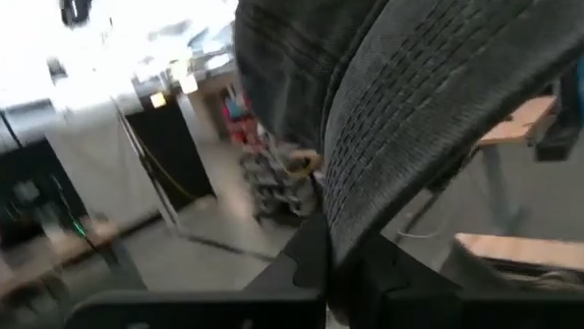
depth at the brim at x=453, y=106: 7.0 cm
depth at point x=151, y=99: 451.7 cm
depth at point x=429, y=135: 7.2 cm
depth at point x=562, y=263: 62.7 cm
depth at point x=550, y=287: 57.7 cm
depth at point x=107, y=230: 220.8 cm
